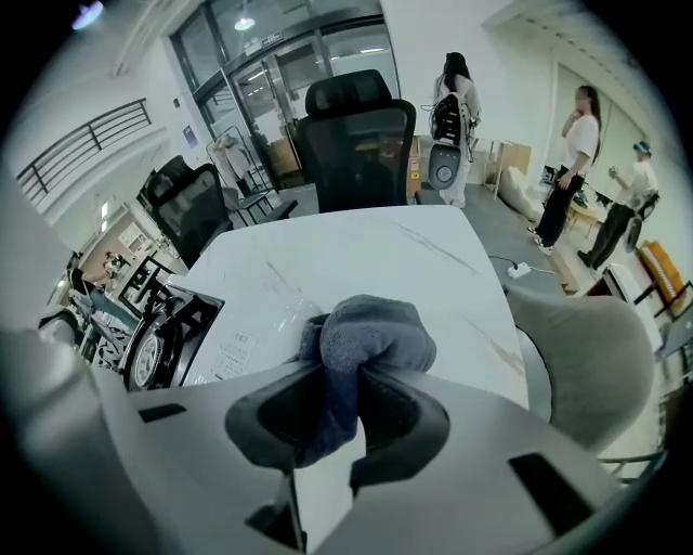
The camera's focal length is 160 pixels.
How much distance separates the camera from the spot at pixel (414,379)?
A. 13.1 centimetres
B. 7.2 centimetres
B.
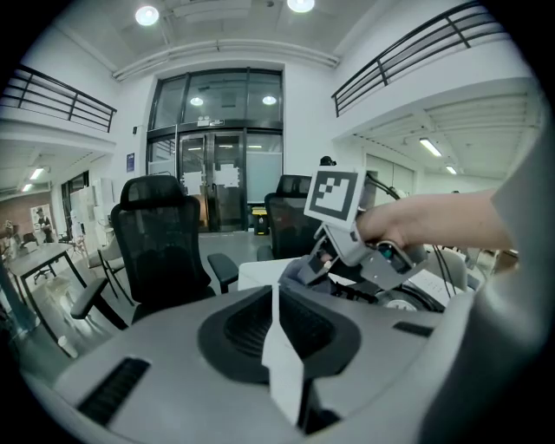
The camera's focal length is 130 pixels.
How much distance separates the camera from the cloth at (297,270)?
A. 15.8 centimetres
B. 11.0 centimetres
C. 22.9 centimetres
C.
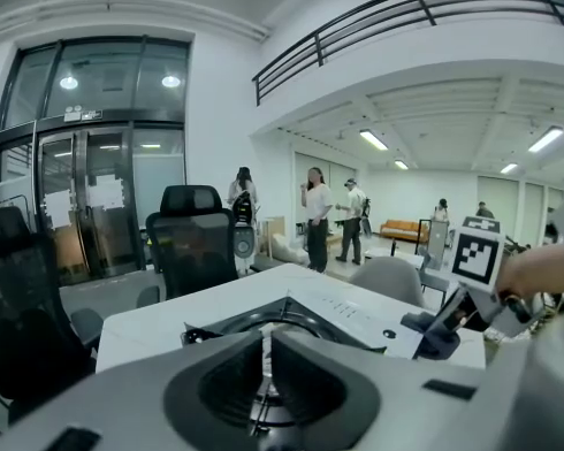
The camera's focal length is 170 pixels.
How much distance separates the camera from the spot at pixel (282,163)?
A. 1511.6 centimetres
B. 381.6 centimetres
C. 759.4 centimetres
B.
